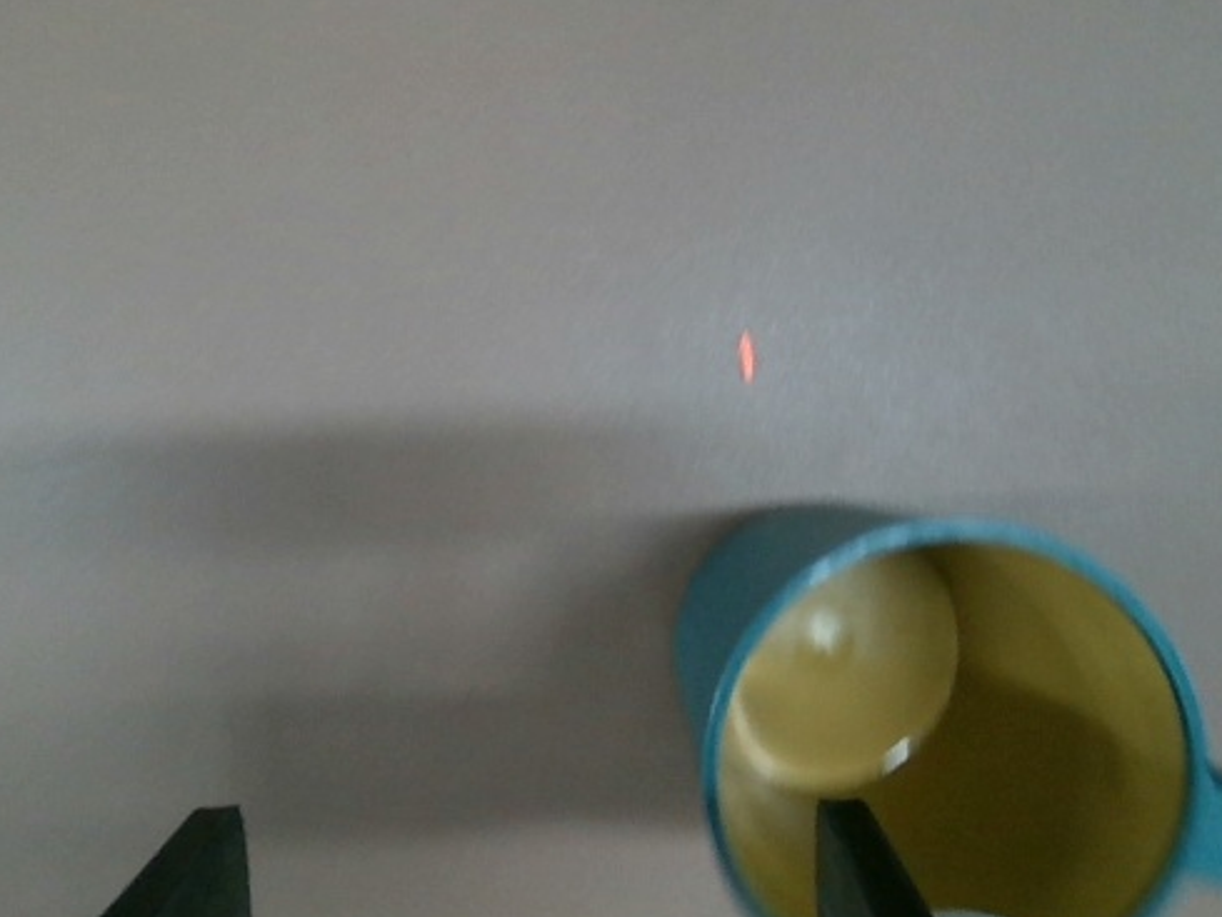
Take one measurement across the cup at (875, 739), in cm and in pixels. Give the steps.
Real span ≈ 9.7 cm
Edges: (698, 739), (1205, 739)
Span in the image = 1205 - 698 = 507 px
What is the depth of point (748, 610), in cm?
19.0
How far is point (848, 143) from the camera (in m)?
0.25
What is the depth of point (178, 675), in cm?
25.3
